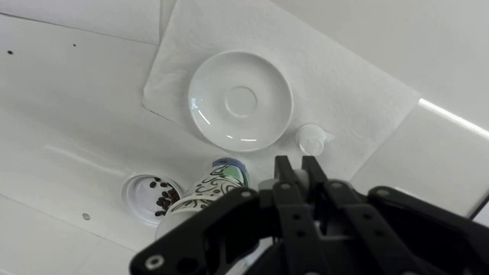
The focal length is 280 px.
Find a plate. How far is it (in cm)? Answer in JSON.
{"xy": [240, 92], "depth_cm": 32.8}
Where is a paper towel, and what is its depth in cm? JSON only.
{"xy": [352, 99], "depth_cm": 31.3}
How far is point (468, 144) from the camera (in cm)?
31.3
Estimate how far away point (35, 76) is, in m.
0.368
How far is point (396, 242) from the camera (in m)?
0.085
